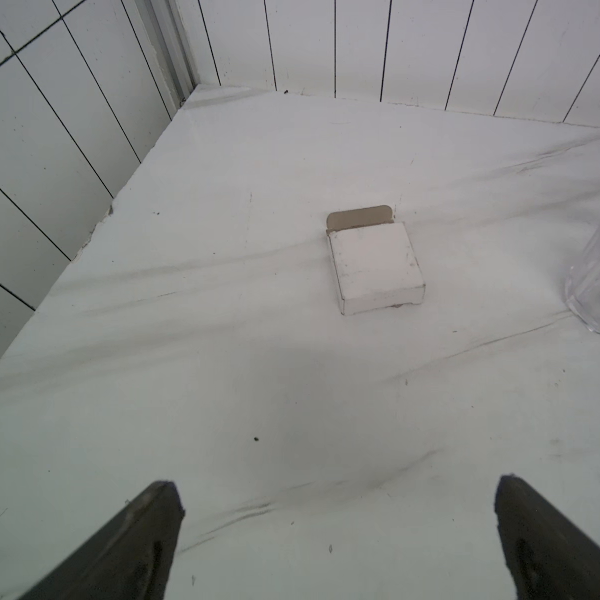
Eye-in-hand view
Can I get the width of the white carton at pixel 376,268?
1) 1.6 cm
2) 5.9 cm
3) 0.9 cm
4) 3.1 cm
2) 5.9 cm
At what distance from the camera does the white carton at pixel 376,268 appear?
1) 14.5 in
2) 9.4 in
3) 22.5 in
2) 9.4 in
